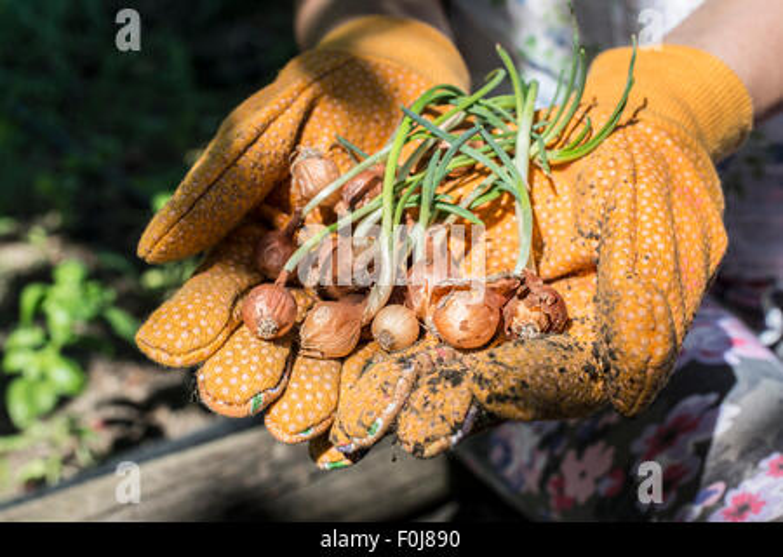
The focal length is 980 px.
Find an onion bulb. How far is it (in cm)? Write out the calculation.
Location: (467, 317)
Edges: (435, 328), (503, 301)
Apparent span = √((503 − 435)² + (328 − 301)²) = 73 px
Actual span ≈ 2.7 cm
Distance = focal length × actual span ÷ apparent span = 980 × 2.7 ÷ 73 = 36.2 cm
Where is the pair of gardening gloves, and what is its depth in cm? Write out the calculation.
Location: (582, 251)
Edges: (148, 319), (722, 204)
Apparent span = √((722 − 148)² + (319 − 204)²) = 585 px
Actual span ≈ 22.3 cm
Distance = focal length × actual span ÷ apparent span = 980 × 22.3 ÷ 585 = 37.4 cm
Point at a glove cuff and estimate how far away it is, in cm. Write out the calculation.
Location: (681, 93)
Edges: (595, 60), (752, 120)
Apparent span = √((752 − 595)² + (120 − 60)²) = 168 px
Actual span ≈ 7.0 cm
Distance = focal length × actual span ÷ apparent span = 980 × 7.0 ÷ 168 = 40.8 cm
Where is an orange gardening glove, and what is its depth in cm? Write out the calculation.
Location: (258, 176)
Edges: (199, 392), (373, 16)
Apparent span = √((373 − 199)² + (392 − 16)²) = 414 px
Actual span ≈ 16.5 cm
Distance = focal length × actual span ÷ apparent span = 980 × 16.5 ÷ 414 = 39.1 cm
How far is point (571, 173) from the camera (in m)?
0.393
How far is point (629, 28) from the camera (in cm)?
47.1
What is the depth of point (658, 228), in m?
0.351
